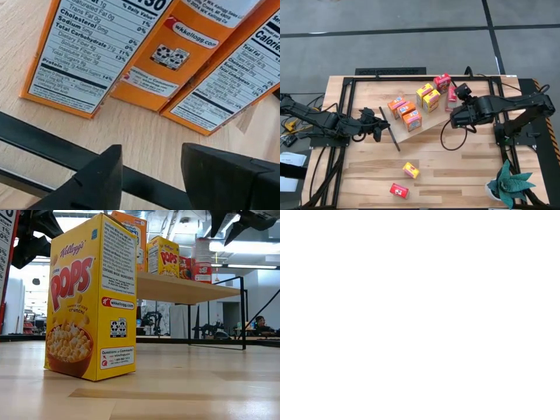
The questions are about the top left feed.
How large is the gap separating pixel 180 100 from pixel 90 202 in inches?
5.04

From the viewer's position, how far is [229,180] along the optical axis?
6.8 centimetres

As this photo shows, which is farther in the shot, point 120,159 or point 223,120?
point 223,120

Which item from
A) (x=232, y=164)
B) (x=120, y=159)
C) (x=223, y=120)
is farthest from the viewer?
(x=223, y=120)

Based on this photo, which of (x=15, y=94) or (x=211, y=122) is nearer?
(x=15, y=94)

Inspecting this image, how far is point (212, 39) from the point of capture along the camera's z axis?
13.5 centimetres

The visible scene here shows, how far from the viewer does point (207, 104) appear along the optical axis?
179mm

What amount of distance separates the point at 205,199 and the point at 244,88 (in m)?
0.105

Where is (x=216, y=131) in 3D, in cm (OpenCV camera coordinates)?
(6.1, 2.1, 21.6)

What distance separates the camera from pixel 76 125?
0.155m

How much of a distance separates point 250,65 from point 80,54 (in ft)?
0.311

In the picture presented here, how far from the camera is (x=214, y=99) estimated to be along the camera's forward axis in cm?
17.6

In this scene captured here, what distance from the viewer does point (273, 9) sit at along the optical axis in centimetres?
12.8

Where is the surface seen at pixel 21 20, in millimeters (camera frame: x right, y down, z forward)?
(-82, -58, 180)

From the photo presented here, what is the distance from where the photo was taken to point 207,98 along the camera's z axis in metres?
0.175

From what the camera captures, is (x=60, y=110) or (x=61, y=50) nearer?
(x=61, y=50)

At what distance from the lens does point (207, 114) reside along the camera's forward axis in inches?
7.34

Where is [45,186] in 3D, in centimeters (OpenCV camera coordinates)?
(-4.6, 4.0, 12.7)

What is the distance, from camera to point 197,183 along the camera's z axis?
85 mm

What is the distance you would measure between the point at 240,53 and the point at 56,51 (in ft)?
0.316

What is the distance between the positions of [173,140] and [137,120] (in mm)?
30

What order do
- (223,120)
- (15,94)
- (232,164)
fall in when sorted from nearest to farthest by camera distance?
(232,164) < (15,94) < (223,120)

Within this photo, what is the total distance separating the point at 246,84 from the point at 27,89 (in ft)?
0.412
